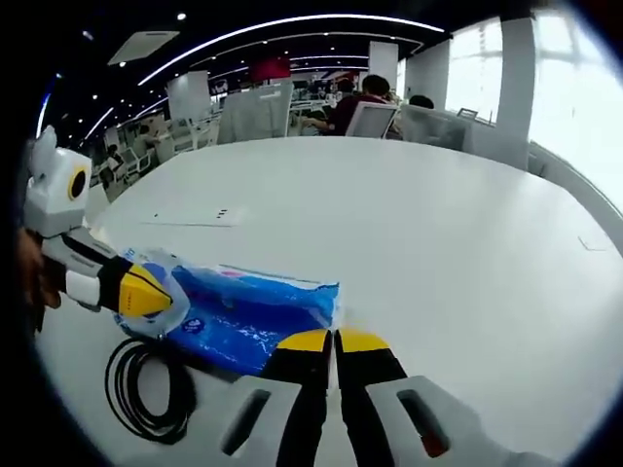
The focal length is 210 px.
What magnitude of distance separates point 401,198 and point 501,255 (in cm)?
21.7

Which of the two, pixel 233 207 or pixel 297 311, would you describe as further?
pixel 233 207

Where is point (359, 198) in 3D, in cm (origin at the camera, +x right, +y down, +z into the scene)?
(5.9, -7.0, 36.7)

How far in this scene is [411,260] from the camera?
0.25 metres

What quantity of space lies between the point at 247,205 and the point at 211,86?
12.333 ft

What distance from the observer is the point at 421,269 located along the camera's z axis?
236 mm

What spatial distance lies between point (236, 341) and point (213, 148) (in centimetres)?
96.8

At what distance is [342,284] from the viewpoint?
0.22 metres

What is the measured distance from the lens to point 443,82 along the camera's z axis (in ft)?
8.82

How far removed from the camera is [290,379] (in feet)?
0.21

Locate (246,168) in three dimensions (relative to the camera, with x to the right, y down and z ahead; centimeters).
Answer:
(-22.5, -19.1, 51.8)

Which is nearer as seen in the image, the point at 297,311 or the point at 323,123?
the point at 297,311

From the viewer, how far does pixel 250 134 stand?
0.89 meters

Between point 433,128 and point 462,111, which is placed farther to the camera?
point 462,111

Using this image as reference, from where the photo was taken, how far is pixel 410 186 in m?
0.42

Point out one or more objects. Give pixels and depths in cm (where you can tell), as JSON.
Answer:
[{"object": "flat strip", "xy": [196, 216], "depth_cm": 33.9}, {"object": "black cable coil", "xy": [146, 389]}]

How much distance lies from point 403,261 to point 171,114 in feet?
20.02

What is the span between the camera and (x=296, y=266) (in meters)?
0.24
